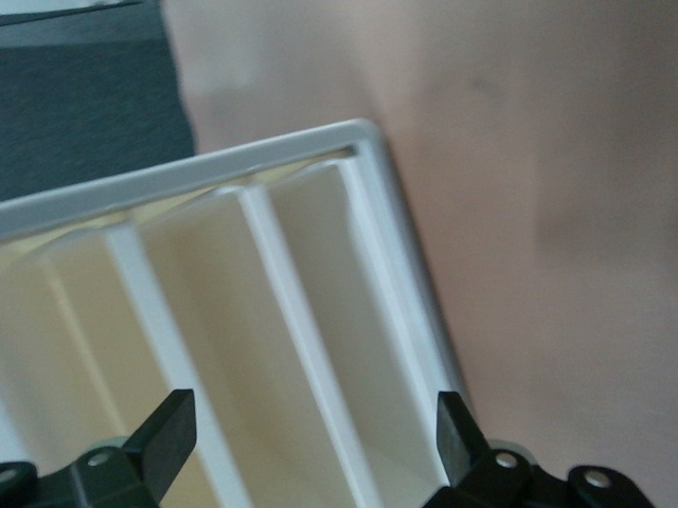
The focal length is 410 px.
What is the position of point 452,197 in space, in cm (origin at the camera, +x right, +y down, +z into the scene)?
(6.1, -3.4, 22.6)

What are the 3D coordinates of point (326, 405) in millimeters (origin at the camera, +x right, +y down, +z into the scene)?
(-9, 82, 227)

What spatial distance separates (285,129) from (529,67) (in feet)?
0.758

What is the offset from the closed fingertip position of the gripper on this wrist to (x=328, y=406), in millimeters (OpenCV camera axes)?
(3, 20, 63)

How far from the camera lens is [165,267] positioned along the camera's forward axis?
0.496 metres

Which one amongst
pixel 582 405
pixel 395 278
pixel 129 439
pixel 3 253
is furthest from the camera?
pixel 395 278

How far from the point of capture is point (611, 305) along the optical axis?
17.3 cm

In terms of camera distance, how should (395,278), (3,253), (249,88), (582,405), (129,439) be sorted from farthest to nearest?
(249,88)
(395,278)
(582,405)
(3,253)
(129,439)

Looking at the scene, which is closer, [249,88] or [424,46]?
[424,46]

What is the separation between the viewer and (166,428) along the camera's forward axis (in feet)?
0.412

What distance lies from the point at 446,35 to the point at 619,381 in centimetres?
17.8

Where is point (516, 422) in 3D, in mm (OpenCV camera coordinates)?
(103, 98, 242)

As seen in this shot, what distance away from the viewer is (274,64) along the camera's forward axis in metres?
0.336

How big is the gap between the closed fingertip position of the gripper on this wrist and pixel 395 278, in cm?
11.5

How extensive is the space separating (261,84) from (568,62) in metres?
0.276

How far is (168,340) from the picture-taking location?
0.187 metres

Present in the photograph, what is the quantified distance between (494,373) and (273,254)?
14.8cm

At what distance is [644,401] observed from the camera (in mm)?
175

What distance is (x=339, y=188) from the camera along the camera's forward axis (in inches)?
10.35

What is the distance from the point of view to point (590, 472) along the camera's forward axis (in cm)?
9.8

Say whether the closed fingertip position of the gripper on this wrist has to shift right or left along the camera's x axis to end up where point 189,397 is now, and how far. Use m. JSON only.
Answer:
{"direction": "left", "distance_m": 0.044}

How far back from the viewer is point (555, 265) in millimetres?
188

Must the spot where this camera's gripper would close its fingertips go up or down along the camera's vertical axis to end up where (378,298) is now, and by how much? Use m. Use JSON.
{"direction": "up", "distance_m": 0.035}

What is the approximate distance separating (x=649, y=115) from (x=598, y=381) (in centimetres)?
11.8

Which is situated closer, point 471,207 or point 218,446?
point 218,446

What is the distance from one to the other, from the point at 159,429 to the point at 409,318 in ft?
0.561

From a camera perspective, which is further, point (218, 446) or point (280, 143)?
point (280, 143)
